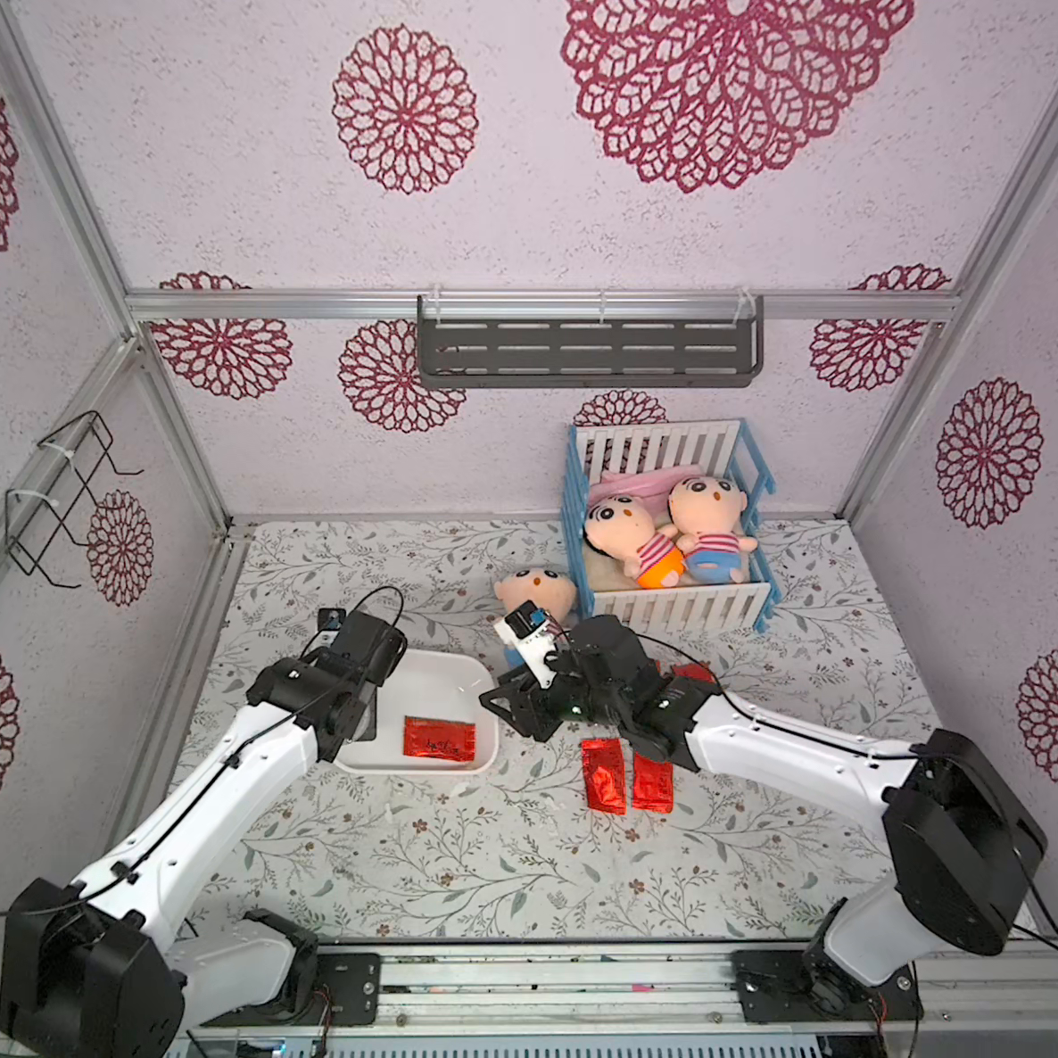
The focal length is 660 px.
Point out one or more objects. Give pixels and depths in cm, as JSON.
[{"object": "plush doll blue pants crib", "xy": [710, 508], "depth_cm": 102.7}, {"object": "plush doll orange pants", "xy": [618, 526], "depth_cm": 104.5}, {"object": "pink pillow in crib", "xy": [651, 486], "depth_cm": 113.6}]
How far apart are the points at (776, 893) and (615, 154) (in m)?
0.940
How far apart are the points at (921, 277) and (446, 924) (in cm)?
109.1
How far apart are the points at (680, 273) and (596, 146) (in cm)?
20.8
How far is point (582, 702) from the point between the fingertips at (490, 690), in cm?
14.6
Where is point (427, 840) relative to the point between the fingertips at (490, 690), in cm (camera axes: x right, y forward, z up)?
-8.3, 5.0, -20.6
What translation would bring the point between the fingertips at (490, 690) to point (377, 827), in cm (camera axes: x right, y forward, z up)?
-15.1, 6.1, -19.2
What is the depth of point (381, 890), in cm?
83.0
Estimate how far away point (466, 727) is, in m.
0.949
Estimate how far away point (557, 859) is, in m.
0.849
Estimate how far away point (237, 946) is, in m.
0.584
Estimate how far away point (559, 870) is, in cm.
84.6
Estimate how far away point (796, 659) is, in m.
1.052
